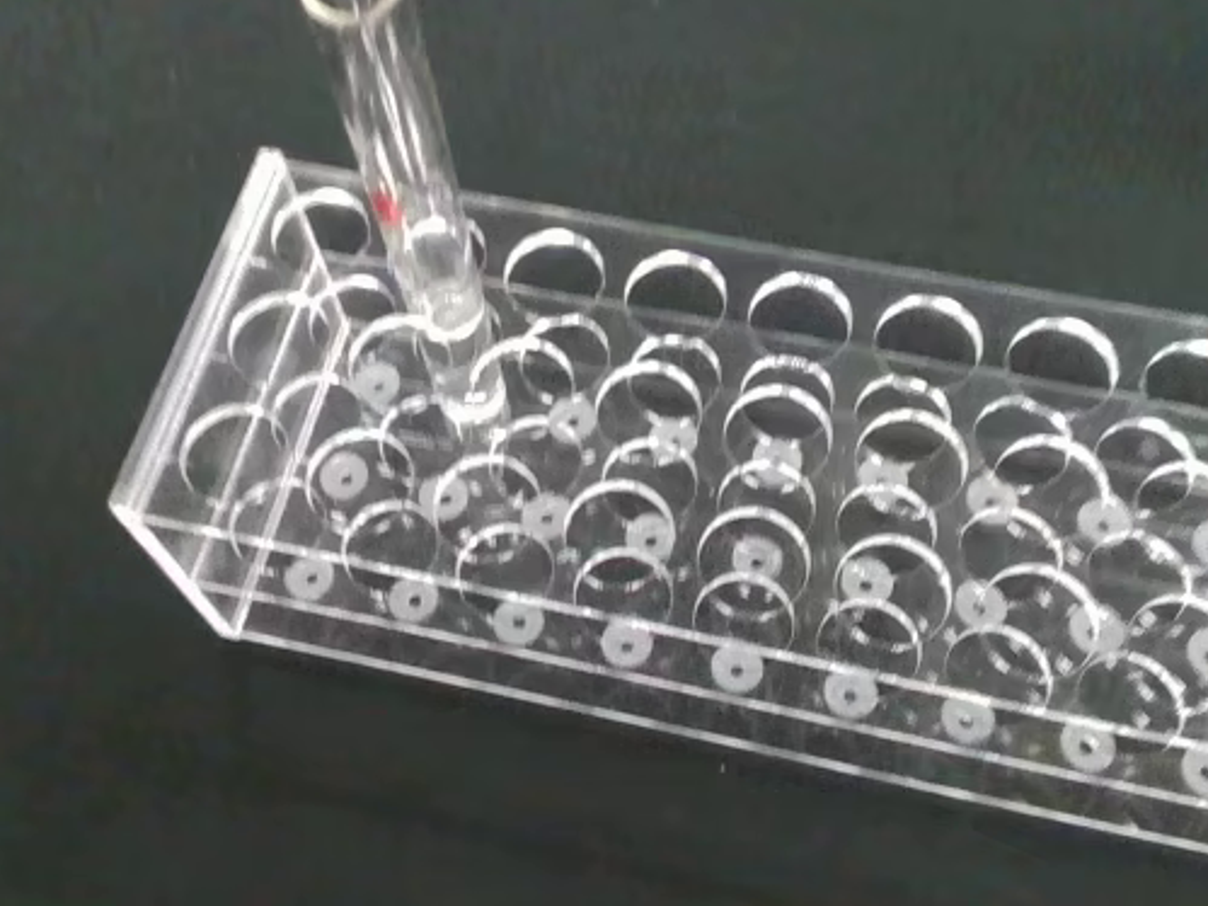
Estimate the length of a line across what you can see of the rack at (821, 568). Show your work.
Real size: about 10.4 cm
Edge pixels: (720, 742), (828, 260)
Size in pixels = sqrt((828 - 720)^2 + (742 - 260)^2) = 494 px
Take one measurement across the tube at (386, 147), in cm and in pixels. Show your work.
Real size: about 1.5 cm
Edge pixels: (354, 155), (443, 133)
Size in pixels = sqrt((443 - 354)^2 + (155 - 133)^2) = 92 px
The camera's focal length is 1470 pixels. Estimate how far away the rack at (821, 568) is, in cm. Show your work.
Depth = focal length * real size / size in pixels = 1470 * 10.4 / 494 = 30.9 cm
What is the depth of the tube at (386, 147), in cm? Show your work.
Depth = focal length * real size / size in pixels = 1470 * 1.5 / 92 = 24.0 cm
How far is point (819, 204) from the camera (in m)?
0.373
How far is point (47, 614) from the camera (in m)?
0.329
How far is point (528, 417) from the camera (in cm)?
33.9
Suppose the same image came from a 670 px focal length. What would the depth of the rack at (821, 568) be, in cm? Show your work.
Depth = focal length * real size / size in pixels = 670 * 10.4 / 494 = 14.1 cm
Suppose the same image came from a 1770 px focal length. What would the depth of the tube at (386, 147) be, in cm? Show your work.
Depth = focal length * real size / size in pixels = 1770 * 1.5 / 92 = 28.9 cm
